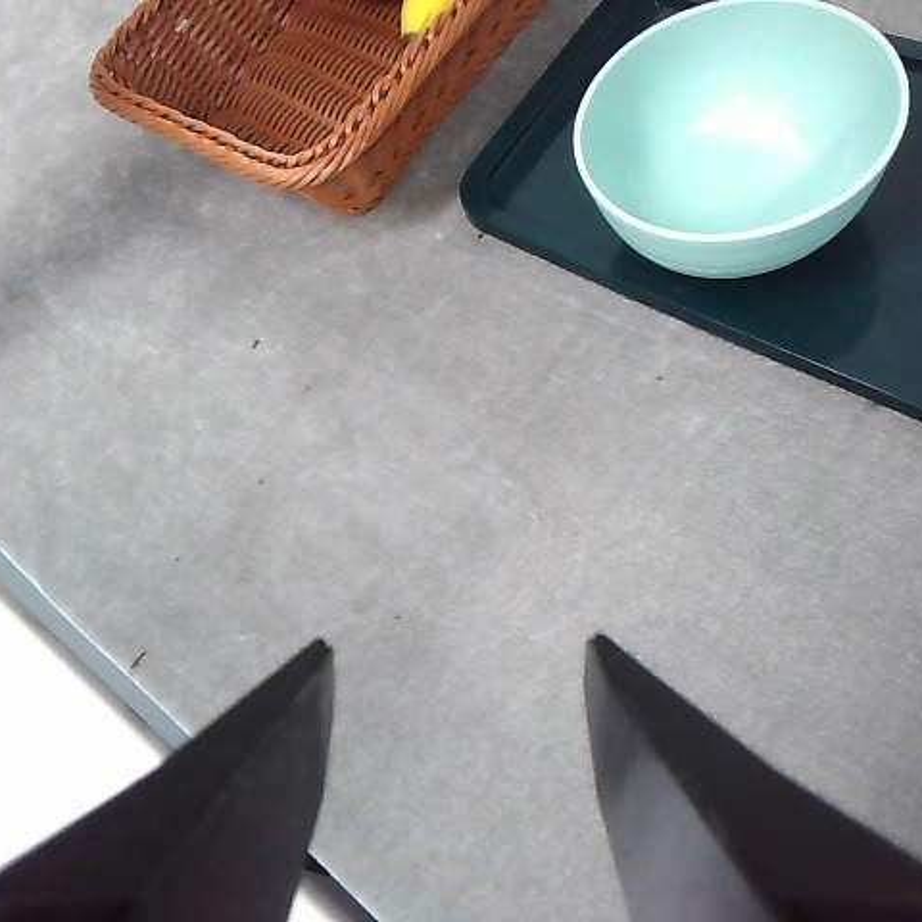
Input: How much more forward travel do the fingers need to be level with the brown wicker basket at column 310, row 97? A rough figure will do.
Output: Around 42 cm to go.
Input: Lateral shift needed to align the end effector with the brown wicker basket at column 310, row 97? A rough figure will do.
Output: Estimate: 8 cm to the left.
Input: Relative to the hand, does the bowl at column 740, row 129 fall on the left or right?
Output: It's right for the bowl at column 740, row 129.
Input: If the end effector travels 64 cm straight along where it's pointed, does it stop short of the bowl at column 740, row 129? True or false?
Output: false
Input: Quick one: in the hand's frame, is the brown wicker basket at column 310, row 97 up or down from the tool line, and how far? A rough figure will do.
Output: Shift 8 cm up.
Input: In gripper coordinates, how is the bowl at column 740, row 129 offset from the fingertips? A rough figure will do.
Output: Shift 13 cm to the right, 7 cm up and 31 cm forward.
